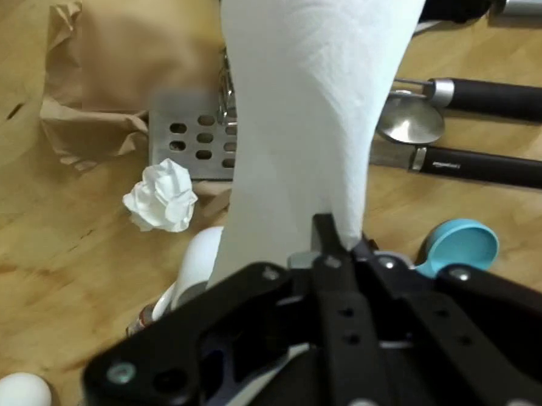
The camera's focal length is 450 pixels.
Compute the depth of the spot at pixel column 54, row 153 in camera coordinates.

approx. 41.2 cm

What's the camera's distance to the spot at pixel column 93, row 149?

approx. 40.5 cm

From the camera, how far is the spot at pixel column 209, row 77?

approx. 38.1 cm

